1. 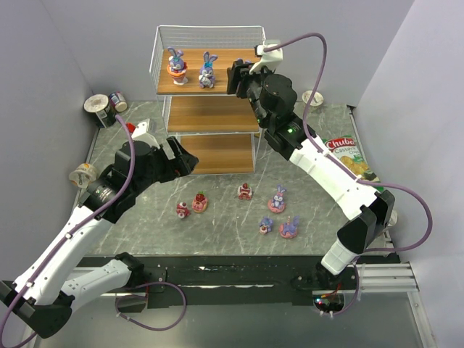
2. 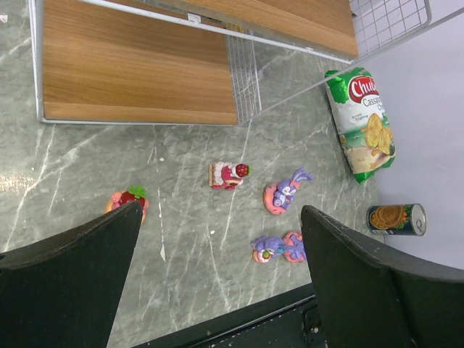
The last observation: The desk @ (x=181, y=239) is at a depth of 44 cm.
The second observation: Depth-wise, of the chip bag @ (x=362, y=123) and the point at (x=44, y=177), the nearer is the point at (x=44, y=177).
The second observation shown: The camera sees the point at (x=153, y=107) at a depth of 42 cm.
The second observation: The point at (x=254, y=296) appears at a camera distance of 49 cm.
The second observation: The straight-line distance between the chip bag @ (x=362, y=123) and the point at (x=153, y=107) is 46 cm.
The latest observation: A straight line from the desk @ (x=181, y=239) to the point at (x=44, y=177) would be 20 cm long.
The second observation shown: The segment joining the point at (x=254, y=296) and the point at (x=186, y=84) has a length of 38 cm.
